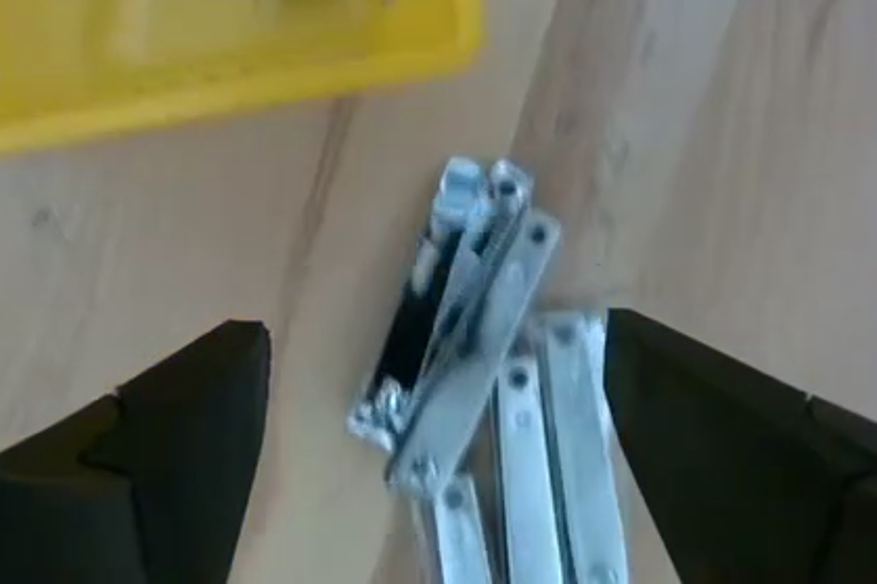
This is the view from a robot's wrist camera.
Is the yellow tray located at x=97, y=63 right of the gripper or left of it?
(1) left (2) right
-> (1) left
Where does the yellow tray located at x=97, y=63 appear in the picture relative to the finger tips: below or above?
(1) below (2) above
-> (2) above
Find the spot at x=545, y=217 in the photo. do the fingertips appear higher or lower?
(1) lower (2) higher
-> (1) lower
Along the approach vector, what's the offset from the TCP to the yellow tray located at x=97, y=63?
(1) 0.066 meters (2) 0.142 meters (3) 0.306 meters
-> (1) 0.066 meters
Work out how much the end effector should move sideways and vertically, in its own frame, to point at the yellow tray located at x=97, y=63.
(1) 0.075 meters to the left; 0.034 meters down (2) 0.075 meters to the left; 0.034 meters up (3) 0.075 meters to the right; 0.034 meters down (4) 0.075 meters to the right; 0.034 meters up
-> (2) 0.075 meters to the left; 0.034 meters up
